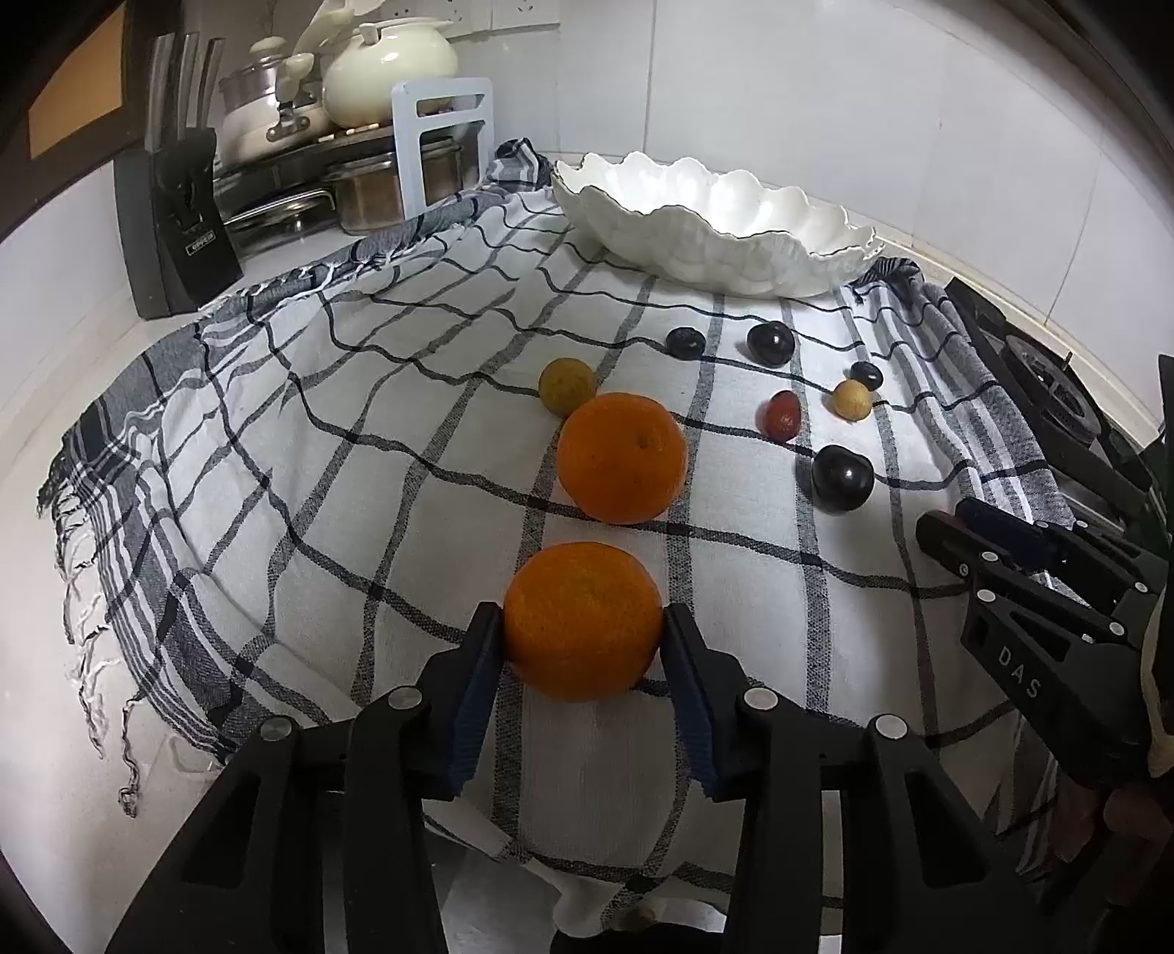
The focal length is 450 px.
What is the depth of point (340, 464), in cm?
18.1
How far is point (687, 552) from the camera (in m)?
0.159
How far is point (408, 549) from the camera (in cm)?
15.4
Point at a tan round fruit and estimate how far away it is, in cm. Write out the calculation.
Pixel: (569, 382)
Edge pixels: (542, 402), (588, 366)
Size in pixels = sqrt((588 - 542)**2 + (402 - 366)**2) = 58 px
Real size ~ 2.6 cm
Distance = focal length * real size / size in pixels = 450 * 2.6 / 58 = 20.2 cm
